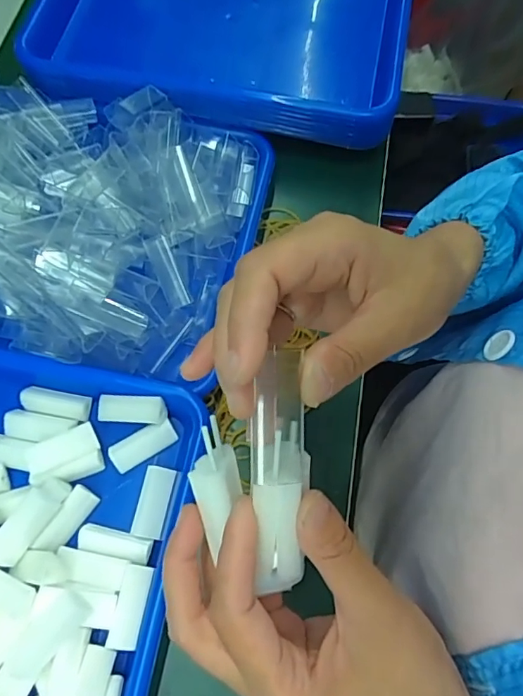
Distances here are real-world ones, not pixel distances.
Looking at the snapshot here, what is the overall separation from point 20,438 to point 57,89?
0.980 ft

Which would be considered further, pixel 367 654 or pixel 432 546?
pixel 432 546

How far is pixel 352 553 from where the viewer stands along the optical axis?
0.660ft

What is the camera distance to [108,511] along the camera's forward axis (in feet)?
1.13

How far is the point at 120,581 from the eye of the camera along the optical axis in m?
0.31

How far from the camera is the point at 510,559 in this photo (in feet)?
0.77

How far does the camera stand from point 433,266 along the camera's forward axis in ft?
0.71

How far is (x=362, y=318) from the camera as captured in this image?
20.3cm

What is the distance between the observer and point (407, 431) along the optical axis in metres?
0.38

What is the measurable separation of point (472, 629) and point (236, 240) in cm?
30.9

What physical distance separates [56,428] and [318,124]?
31.8 centimetres

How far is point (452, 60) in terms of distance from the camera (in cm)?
121.3

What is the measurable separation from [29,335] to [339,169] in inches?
11.81

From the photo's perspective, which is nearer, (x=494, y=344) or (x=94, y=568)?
(x=494, y=344)

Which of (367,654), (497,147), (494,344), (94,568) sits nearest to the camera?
(367,654)

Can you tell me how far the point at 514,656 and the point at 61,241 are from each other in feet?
1.23

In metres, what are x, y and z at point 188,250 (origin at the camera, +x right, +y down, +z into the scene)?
(-0.054, -0.074, 0.384)

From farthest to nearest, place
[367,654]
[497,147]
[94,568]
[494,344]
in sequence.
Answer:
1. [497,147]
2. [94,568]
3. [494,344]
4. [367,654]

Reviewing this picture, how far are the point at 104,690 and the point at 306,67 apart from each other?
0.50 meters

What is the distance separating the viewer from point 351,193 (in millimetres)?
475

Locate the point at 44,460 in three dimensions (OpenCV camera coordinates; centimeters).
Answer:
(-14.2, 7.4, 33.6)

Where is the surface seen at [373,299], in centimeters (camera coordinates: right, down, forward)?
(4.7, -2.0, 20.6)
